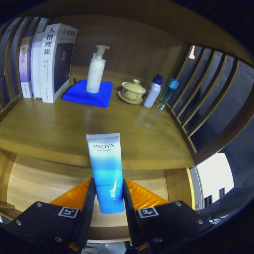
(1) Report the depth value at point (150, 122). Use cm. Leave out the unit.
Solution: 33.8
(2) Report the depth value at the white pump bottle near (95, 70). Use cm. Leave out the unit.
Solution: 27.7
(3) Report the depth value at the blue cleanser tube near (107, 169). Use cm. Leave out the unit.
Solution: 11.5
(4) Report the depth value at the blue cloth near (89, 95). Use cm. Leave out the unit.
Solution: 31.2
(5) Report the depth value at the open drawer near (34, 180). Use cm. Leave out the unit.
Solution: 19.1
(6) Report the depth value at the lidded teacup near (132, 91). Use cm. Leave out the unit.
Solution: 33.4
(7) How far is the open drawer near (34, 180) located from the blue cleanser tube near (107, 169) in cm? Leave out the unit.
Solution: 24.3
